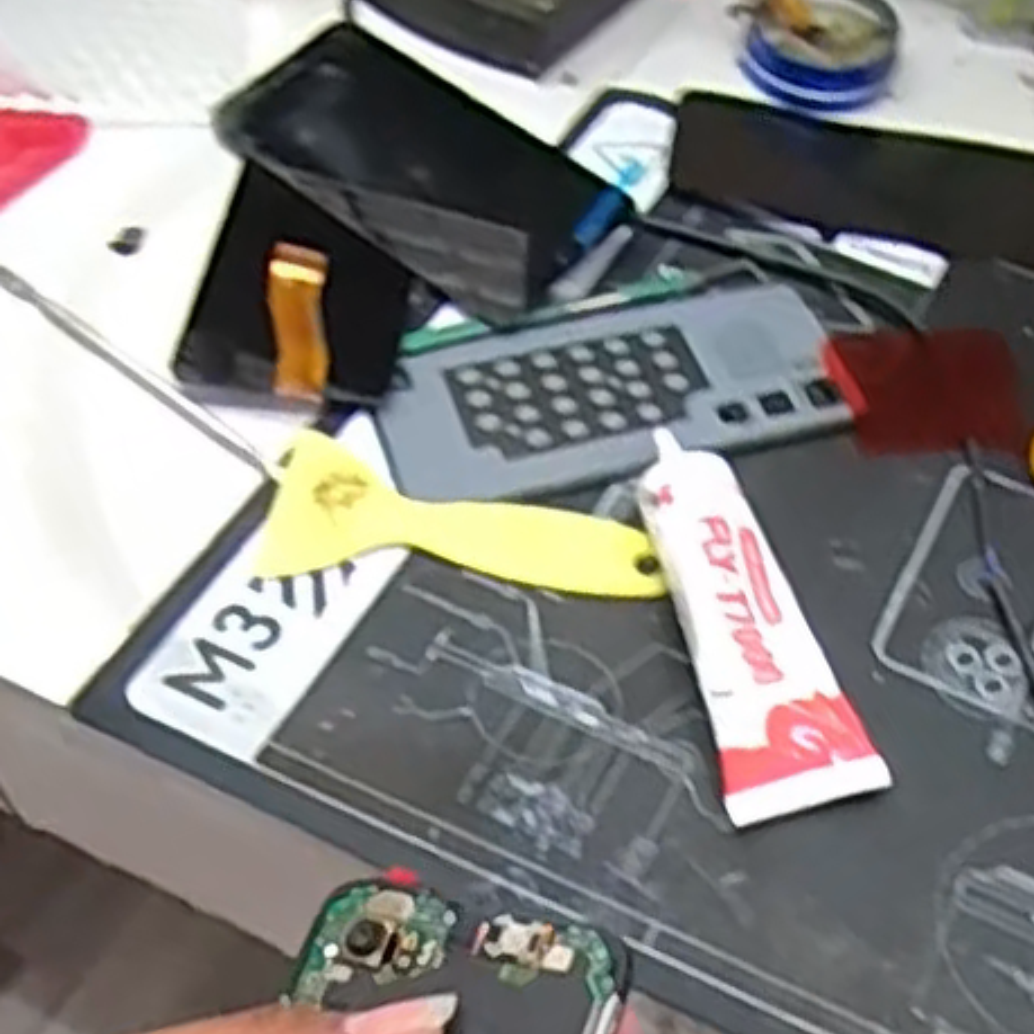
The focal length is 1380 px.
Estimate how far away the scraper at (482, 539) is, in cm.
42.5
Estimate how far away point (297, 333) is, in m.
0.417
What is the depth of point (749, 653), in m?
0.389
